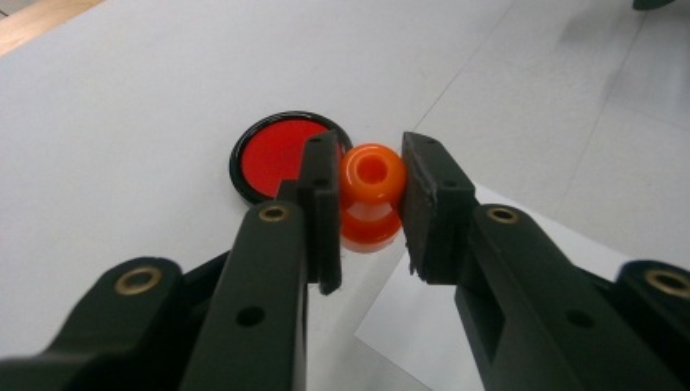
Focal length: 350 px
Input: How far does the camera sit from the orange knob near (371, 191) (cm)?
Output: I'd estimate 10.1cm.
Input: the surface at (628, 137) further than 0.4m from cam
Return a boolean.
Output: False
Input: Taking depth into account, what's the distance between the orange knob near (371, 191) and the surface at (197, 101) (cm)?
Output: About 18.3cm.
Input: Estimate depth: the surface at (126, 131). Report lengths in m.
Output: Its depth is about 0.223m.
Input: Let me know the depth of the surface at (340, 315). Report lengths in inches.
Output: I'd say 6.3in.
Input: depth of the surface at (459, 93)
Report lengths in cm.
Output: It's 23.6cm away.
